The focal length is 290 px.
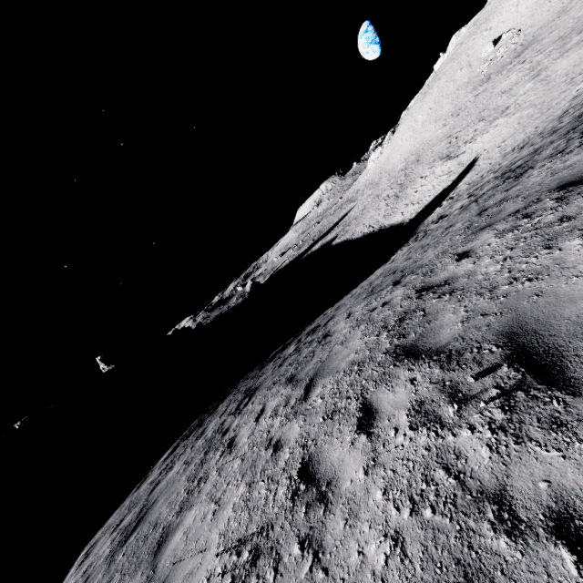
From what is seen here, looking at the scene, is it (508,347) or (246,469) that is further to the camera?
(246,469)

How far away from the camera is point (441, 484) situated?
233 centimetres

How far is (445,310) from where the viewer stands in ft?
14.9

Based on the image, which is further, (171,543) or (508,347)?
(171,543)

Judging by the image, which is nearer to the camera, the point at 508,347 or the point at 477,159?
the point at 508,347

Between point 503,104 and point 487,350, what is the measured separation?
40961 millimetres

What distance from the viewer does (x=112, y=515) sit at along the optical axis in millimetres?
9914

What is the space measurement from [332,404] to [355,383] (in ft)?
1.67

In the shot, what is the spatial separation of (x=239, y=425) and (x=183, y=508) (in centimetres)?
216

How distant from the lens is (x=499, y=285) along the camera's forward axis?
402cm

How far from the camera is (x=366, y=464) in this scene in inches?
122

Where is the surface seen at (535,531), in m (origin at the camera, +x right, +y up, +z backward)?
(1.42, -1.40, -1.69)

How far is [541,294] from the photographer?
10.6 ft

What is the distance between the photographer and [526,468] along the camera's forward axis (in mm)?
1972

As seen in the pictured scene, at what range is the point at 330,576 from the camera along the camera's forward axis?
95.8 inches

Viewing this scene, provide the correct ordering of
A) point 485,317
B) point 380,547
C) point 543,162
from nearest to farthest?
point 380,547, point 485,317, point 543,162

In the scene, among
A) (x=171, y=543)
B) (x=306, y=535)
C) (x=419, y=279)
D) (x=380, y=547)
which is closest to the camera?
(x=380, y=547)

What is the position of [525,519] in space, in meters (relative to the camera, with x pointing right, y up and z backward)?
(1.42, -1.39, -1.77)

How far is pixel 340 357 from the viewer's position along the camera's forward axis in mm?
6250

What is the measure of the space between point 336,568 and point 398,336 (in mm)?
3271

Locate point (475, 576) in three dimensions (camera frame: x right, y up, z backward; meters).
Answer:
(1.10, -1.70, -1.74)

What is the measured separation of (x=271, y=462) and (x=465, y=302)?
12.8ft

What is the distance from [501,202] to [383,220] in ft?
118
